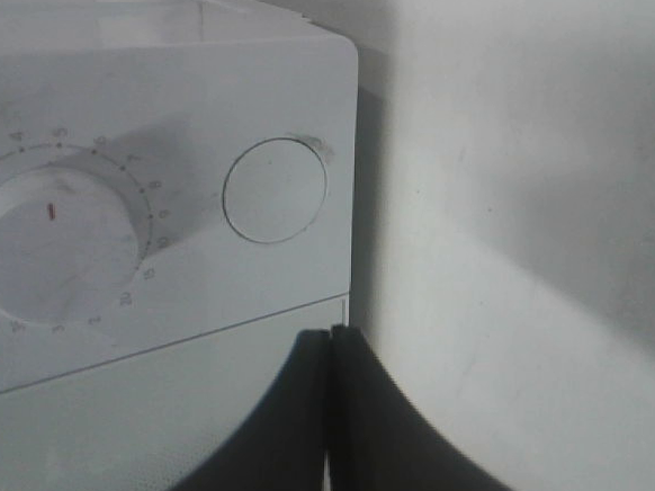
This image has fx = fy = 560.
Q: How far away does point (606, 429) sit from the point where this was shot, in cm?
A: 13.6 cm
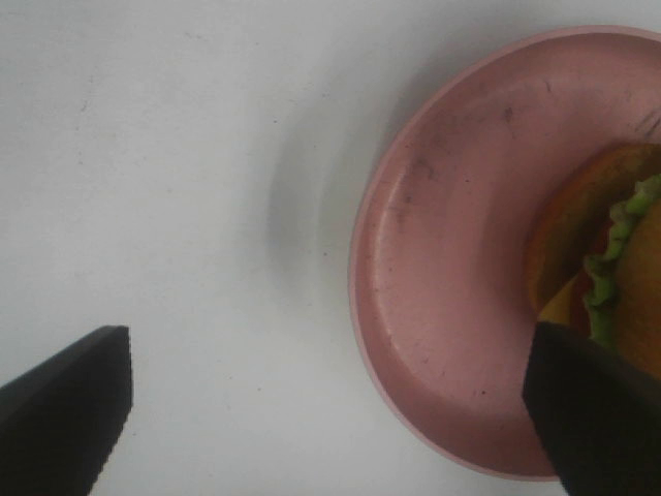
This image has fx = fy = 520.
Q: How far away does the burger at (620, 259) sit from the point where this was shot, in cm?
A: 18.8 cm
